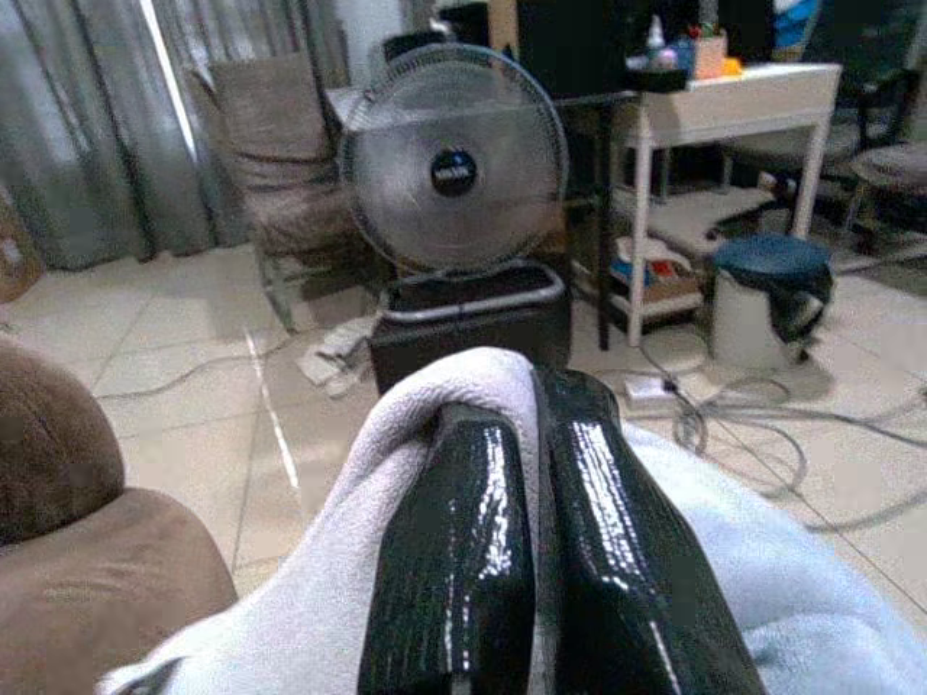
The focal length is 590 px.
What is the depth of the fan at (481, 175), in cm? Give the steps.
Actual span ≈ 43.5 cm
Opposite edges: (351, 200), (566, 159)
Apparent span = sqrt((566 - 351)^2 + (200 - 159)^2) = 219 px
Distance = focal length * actual span / apparent span = 590 * 43.5 / 219 = 117.2 cm
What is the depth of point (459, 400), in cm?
8.6
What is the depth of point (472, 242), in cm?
122.0
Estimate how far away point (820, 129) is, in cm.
148.7
